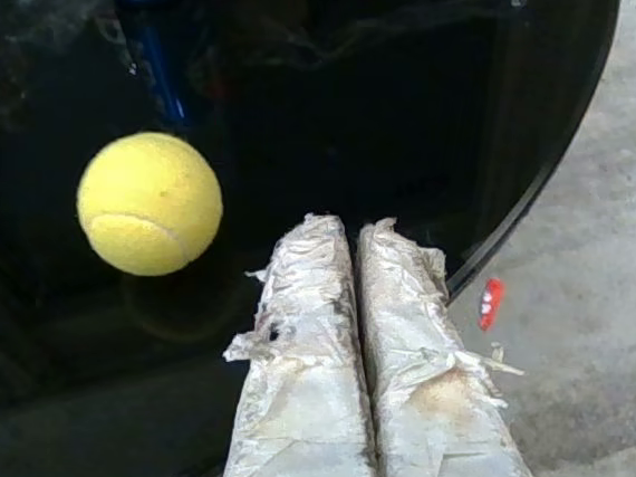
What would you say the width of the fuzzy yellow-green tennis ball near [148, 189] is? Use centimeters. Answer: 6.1
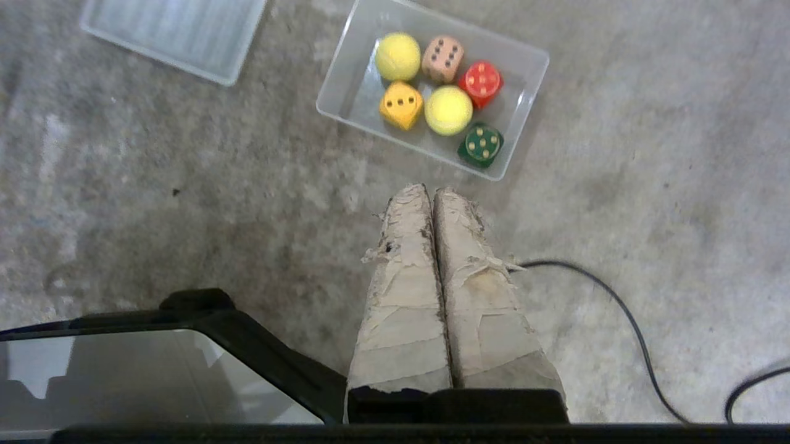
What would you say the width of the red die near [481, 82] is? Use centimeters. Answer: 5.0
